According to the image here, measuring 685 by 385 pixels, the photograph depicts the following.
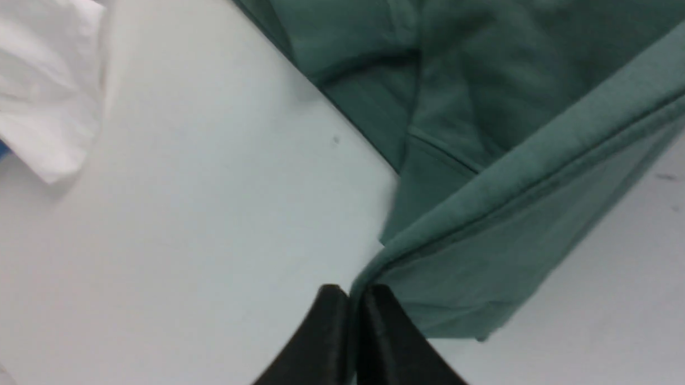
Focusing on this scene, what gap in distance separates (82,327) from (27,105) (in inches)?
7.19

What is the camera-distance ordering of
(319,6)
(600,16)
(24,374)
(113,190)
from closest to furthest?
1. (600,16)
2. (319,6)
3. (113,190)
4. (24,374)

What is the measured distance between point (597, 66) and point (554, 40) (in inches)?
0.81

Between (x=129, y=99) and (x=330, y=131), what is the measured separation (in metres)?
0.153

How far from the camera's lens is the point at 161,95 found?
32.6 cm

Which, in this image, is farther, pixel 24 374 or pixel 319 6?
pixel 24 374

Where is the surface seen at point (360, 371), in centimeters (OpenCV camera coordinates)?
(0.4, 3.9, 10.9)

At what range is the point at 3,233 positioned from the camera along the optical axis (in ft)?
1.429

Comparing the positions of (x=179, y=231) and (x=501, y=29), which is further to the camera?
(x=179, y=231)

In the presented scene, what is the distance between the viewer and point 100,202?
372mm

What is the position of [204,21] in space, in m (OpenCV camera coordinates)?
(-0.082, -0.102, 0.301)

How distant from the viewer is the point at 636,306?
224 mm

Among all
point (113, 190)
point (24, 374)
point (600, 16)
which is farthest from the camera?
point (24, 374)

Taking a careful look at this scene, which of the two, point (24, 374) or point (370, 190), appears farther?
point (24, 374)

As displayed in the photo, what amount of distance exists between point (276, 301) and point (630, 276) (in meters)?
0.194

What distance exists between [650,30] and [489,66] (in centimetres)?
6.3

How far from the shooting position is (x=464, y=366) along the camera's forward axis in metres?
0.267

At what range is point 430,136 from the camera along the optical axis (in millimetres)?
249

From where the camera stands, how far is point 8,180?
0.418m

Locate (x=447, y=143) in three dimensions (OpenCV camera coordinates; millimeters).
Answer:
(52, -24, 246)

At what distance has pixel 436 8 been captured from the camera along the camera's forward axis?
0.236m

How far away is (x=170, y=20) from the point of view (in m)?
0.312

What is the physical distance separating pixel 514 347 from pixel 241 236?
171 mm
